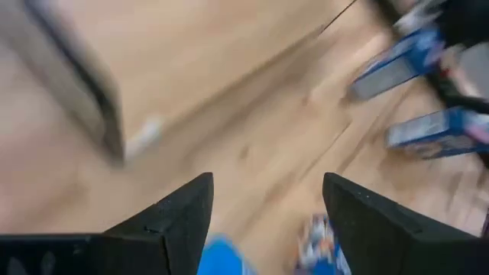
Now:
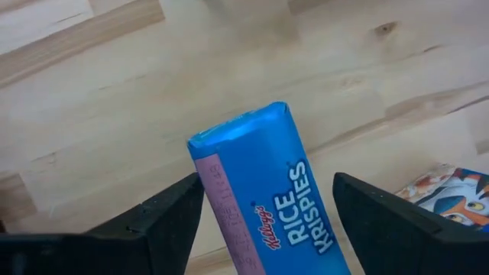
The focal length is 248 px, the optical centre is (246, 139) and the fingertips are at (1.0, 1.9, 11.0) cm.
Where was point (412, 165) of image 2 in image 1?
[292, 220]
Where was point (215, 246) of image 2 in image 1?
out of view
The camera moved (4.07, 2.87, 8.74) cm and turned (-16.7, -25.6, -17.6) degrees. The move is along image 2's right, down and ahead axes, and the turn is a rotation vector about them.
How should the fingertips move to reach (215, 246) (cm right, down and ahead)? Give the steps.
In image 1: out of view, so can't triangulate
Depth by eye: about 21.8 cm
Right of the camera = (x - centre x) * depth / focal length = (215 - 246) * 21.8 / 248 = -2.7 cm
Down from the camera = (y - centre y) * depth / focal length = (246 - 139) * 21.8 / 248 = 9.4 cm
From the fingertips = (right, down, depth) - fingertips = (-2.7, 9.4, 21.8) - (1.0, 1.9, 11.0) = (-3.7, 7.5, 10.8) cm
Between the fingers? no
